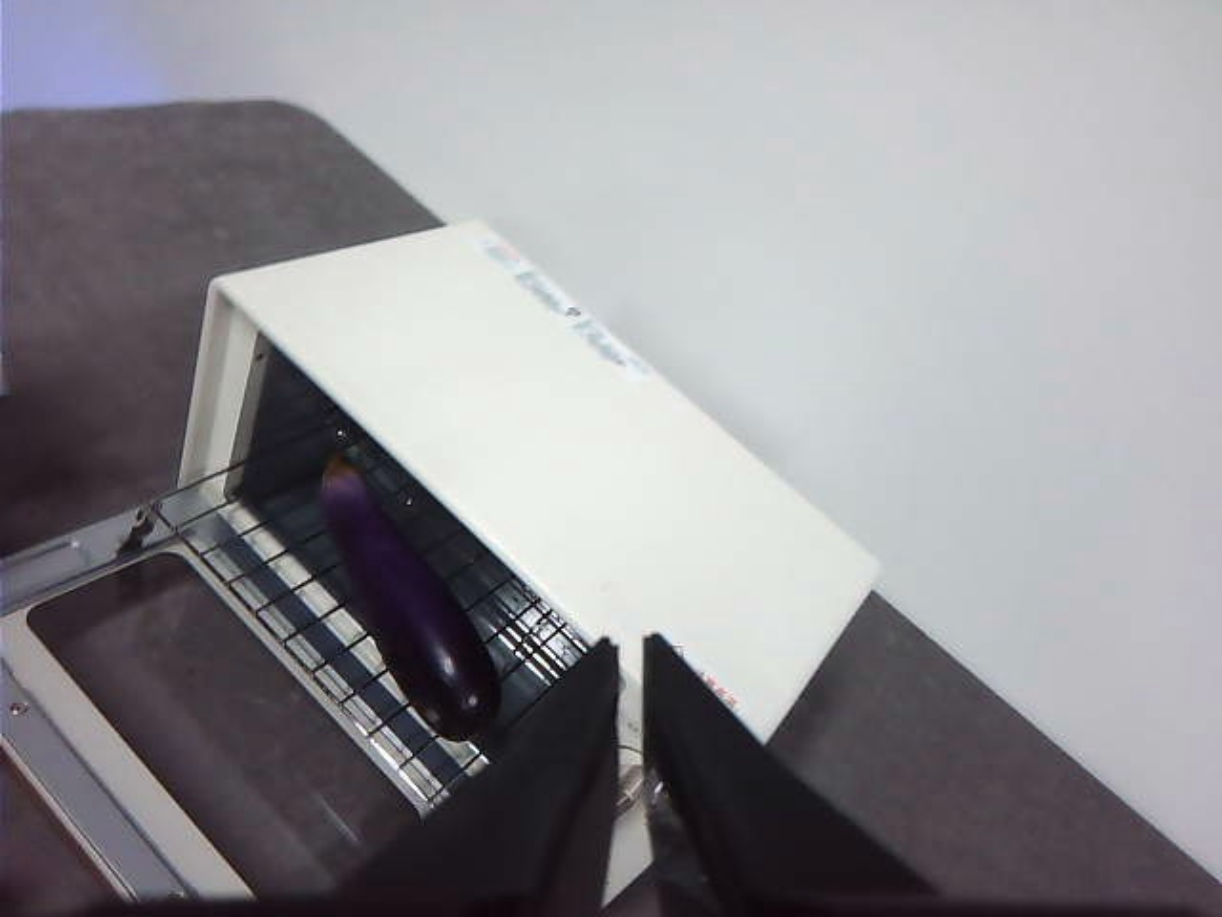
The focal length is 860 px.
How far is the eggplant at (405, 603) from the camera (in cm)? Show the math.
True size: about 17.7 cm
Opposite edges: (324, 468), (483, 732)
Size in the image = sqrt((483 - 324)^2 + (732 - 468)^2) = 308 px
Depth = focal length * true size / size in the image = 860 * 17.7 / 308 = 49.4 cm
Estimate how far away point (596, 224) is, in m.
0.853
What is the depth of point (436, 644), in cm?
46.2
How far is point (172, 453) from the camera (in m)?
0.608
